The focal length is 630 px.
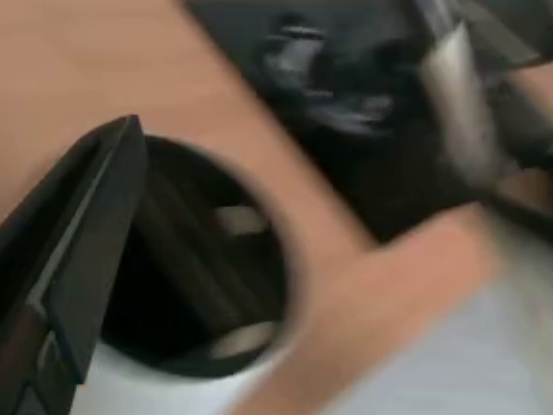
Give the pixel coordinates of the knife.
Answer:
(420, 0)

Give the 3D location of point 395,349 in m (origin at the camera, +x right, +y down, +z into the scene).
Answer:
(0.116, 0.138, 0.611)

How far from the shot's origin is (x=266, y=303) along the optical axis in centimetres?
29.9

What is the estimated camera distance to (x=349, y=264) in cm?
65.9

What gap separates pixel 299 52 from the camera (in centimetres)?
85.2

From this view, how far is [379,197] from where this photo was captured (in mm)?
762

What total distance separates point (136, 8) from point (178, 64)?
0.095m

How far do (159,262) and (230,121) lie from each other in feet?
1.422

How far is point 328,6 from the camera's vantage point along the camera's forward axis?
995 millimetres

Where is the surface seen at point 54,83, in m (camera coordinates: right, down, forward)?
(-0.208, -0.117, 0.593)

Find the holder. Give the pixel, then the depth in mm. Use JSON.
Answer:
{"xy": [180, 268], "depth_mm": 287}

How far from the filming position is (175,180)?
316mm

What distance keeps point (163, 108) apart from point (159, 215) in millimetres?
378

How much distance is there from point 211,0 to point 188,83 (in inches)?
7.77

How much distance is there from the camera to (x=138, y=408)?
0.263 m

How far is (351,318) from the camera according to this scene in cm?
61.2
